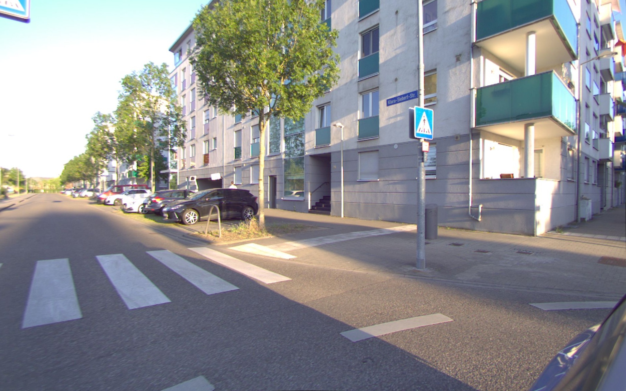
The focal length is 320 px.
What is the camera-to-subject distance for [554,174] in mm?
12928

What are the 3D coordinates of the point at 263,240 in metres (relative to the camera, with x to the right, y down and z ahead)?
(-1.30, 1.36, 9.29)

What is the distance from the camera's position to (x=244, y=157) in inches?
980

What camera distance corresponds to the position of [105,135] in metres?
33.2

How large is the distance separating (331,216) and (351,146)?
349 cm

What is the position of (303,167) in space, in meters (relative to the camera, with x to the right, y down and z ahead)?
(-0.40, -1.57, 21.77)

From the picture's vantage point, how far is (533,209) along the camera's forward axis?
33.1ft

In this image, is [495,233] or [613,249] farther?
[495,233]

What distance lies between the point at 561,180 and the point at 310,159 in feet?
38.0

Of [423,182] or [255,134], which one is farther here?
[255,134]

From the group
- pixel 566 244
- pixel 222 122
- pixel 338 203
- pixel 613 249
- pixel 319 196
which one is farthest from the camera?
pixel 222 122

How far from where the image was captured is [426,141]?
1294cm

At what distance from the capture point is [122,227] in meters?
12.7

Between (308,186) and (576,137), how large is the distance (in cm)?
1295

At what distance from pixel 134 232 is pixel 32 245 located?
10.6 feet

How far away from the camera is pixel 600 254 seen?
7562mm

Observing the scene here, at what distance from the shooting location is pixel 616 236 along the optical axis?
32.4 feet

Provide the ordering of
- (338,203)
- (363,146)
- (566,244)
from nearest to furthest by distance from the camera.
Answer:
(566,244) → (363,146) → (338,203)

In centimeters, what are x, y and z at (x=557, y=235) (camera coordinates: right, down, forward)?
(753, 128, 982)

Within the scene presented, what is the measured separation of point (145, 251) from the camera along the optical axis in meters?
7.90

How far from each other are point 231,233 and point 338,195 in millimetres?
7548

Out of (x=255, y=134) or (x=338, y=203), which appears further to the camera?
(x=255, y=134)

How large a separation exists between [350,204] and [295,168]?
6354 millimetres
